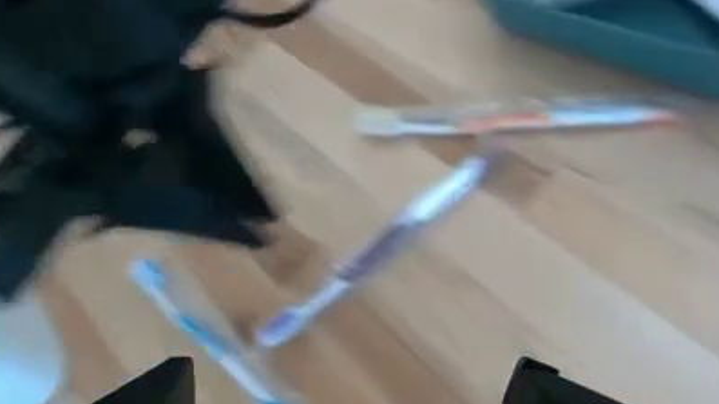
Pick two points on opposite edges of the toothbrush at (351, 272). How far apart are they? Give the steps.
Real size ≈ 19.0 cm
Opposite edges: (264, 345), (496, 152)
Size in pixels = √((496 - 264)² + (345 - 152)²) = 302 px
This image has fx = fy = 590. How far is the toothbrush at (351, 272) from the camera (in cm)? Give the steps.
Depth = focal length × real size / size in pixels = 590 × 19.0 / 302 = 37.1 cm
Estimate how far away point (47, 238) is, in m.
0.195
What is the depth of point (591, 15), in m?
0.344
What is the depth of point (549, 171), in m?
0.335
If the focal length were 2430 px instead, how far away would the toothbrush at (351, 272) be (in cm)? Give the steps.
Depth = focal length × real size / size in pixels = 2430 × 19.0 / 302 = 152.9 cm
